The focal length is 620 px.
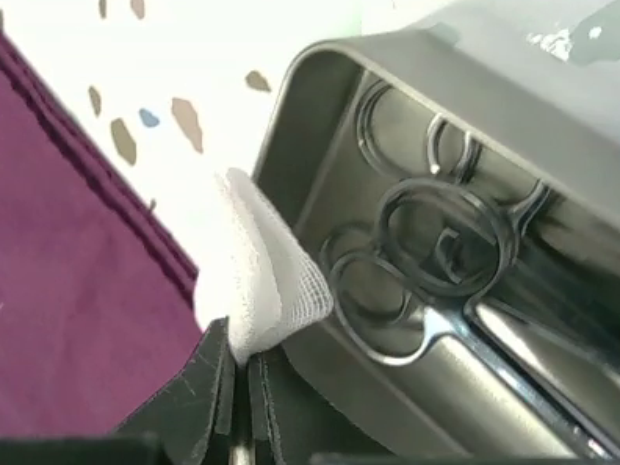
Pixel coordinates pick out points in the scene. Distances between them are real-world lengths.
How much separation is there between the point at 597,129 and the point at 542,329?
0.141ft

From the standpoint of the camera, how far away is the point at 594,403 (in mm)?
137

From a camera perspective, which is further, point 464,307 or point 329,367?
point 329,367

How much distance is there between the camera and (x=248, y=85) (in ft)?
0.580

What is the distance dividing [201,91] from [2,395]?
0.332m

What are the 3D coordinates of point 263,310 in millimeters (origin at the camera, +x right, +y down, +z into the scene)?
(-9, 16, 122)

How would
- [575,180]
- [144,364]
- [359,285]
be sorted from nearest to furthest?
[575,180] → [359,285] → [144,364]

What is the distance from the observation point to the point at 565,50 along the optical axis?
12.2cm

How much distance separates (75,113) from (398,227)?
0.501 ft

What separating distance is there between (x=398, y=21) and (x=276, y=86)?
0.136 ft

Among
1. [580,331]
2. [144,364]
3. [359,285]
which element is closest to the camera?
[580,331]

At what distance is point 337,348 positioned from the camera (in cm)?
18.4

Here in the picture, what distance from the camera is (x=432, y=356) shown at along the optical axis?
16.1cm

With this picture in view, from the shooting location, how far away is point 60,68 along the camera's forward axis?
24.0cm

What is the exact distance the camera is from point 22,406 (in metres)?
0.391

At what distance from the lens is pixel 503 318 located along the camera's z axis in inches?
5.55

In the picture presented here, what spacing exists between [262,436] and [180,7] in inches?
5.71

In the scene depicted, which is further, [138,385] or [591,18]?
[138,385]

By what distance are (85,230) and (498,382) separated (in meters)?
0.175

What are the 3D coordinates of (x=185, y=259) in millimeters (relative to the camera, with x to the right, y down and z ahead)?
(-45, 10, 221)

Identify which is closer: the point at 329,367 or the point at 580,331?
the point at 580,331

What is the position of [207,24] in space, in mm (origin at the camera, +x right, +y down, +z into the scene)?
(-30, -60, 180)

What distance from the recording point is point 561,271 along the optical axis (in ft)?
0.427
